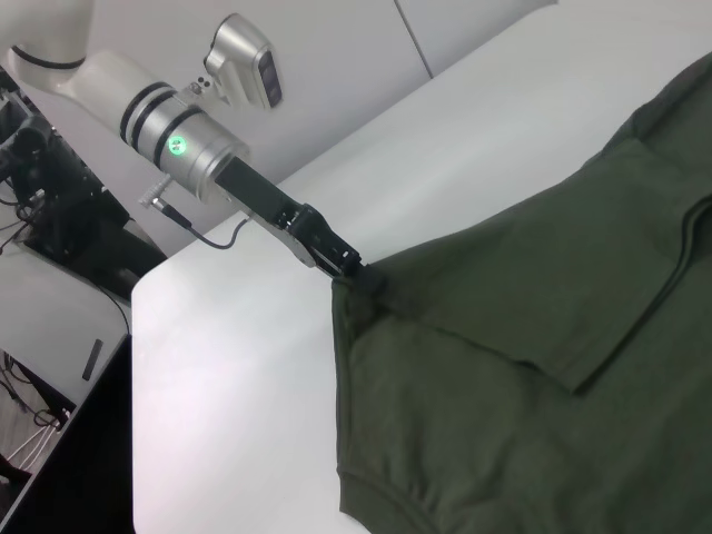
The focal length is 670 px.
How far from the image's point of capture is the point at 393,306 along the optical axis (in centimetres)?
50.4

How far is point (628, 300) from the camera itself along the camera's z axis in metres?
0.39

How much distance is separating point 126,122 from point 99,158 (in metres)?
0.31

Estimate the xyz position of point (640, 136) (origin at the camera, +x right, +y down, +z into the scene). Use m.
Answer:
(0.202, -0.097, 0.496)

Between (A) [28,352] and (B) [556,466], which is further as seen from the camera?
(A) [28,352]

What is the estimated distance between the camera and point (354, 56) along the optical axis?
2.548 feet

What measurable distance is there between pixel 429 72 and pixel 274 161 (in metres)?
0.22

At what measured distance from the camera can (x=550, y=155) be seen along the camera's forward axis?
0.56 meters

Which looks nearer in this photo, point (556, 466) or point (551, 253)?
point (556, 466)

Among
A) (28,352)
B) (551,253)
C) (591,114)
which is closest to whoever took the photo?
(551,253)

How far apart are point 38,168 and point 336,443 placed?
1237 millimetres

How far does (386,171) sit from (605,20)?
0.27 m

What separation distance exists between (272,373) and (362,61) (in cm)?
41.7

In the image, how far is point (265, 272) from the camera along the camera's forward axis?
2.153 ft

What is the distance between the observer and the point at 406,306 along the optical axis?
49.5 centimetres

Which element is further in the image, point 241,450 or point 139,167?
point 139,167

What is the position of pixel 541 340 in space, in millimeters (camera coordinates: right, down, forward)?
(106, 43, 403)

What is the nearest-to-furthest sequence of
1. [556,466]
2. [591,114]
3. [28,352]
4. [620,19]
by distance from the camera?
[556,466], [591,114], [620,19], [28,352]

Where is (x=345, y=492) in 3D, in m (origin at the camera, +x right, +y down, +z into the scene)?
(-0.010, 0.131, 0.396)

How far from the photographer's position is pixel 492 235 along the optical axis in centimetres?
49.2

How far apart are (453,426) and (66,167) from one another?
1308mm

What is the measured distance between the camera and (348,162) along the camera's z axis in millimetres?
747

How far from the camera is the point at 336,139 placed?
0.82 metres
